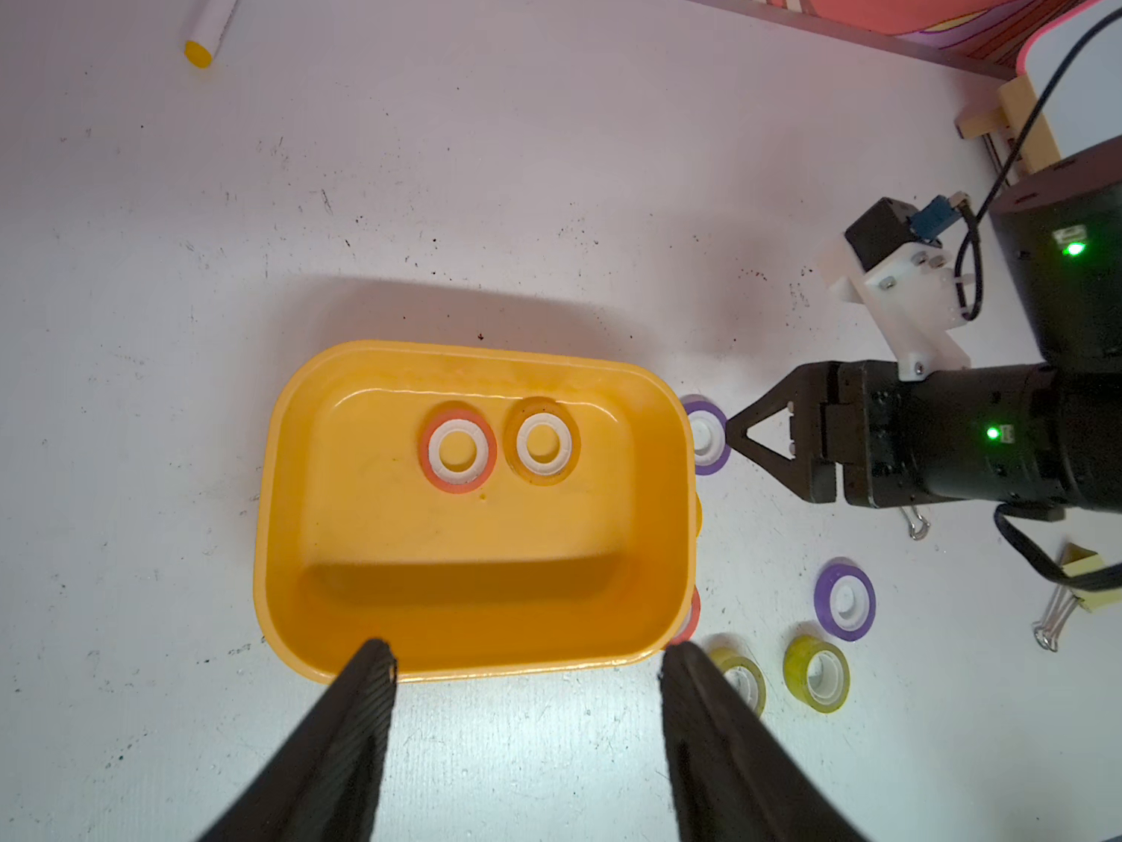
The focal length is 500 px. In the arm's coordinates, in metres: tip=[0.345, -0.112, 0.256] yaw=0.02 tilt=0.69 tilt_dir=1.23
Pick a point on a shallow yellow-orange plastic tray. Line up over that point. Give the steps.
Shallow yellow-orange plastic tray: at (515, 575)
Going straight down, the gripper lands at: (422, 535)
Offset right in the picture ≈ 0.062 m
Offset up in the picture ≈ -0.026 m
Picture right, in the arm's axes = (cos(yaw), sin(yaw)) = (cos(0.02), sin(0.02)) = (1.000, 0.020)
Picture up, in the arm's axes = (-sin(yaw), cos(yaw)) = (-0.020, 1.000)
Move = offset right × picture right + offset up × picture up = 0.062 × (1.000, 0.020) + (-0.026) × (-0.020, 1.000) = (0.063, -0.025) m
Target = tip + move = (0.345, -0.112) + (0.063, -0.025) = (0.408, -0.137) m
Distance to move = √(0.063² + (-0.025)²) = 0.068 m
Lined up before moving (within 0.02 m)? 0.068 ≥ 0.02, so no
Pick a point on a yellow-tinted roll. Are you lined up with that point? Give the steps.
Yellow-tinted roll: at (814, 666)
Going straight down, the gripper lands at: (422, 535)
Offset right in the picture ≈ 0.292 m
Offset up in the picture ≈ -0.098 m
Picture right, in the arm's axes = (cos(yaw), sin(yaw)) = (cos(0.02), sin(0.02)) = (1.000, 0.020)
Picture up, in the arm's axes = (-sin(yaw), cos(yaw)) = (-0.020, 1.000)
Move = offset right × picture right + offset up × picture up = 0.292 × (1.000, 0.020) + (-0.098) × (-0.020, 1.000) = (0.294, -0.092) m
Target = tip + move = (0.345, -0.112) + (0.294, -0.092) = (0.639, -0.204) m
Distance to move = √(0.294² + (-0.092)²) = 0.308 m
Lined up (within 0.02 m)? 0.308 ≥ 0.02, so no
